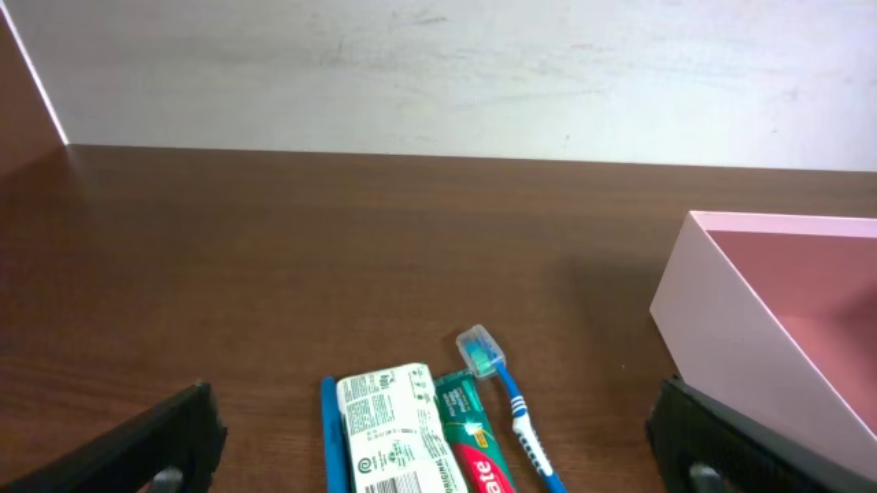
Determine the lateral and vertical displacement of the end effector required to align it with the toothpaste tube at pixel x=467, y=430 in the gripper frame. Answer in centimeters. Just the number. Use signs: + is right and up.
1.6, -13.1
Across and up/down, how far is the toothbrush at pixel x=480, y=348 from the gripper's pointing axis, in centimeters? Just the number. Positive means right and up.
2.8, -12.5
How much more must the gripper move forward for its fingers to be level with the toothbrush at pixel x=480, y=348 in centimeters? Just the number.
17.4
